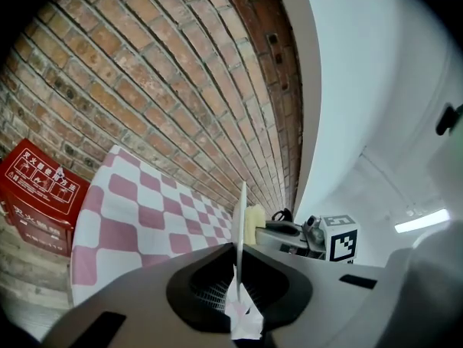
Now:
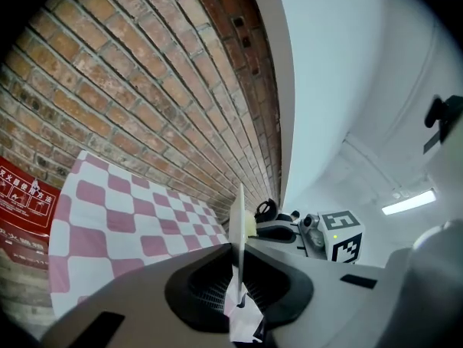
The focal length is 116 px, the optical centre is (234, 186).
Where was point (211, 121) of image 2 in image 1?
[241, 131]
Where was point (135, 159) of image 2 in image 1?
[167, 159]
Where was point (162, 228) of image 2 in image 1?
[188, 228]
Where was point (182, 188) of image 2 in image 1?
[205, 191]
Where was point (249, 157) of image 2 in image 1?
[270, 167]
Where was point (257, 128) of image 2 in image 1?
[281, 140]
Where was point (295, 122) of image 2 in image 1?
[318, 136]
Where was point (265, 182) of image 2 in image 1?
[281, 191]
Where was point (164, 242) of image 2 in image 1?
[190, 241]
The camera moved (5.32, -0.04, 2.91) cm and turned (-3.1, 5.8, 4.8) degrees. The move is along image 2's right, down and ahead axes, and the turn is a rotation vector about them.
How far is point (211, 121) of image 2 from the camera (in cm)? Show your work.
In image 1: (241, 131)
Lens distortion: too large to triangulate
Depth by eye ≈ 42.2 cm
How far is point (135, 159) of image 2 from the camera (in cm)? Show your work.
In image 1: (167, 159)
Lens distortion: too large to triangulate
Depth by eye ≈ 34.8 cm
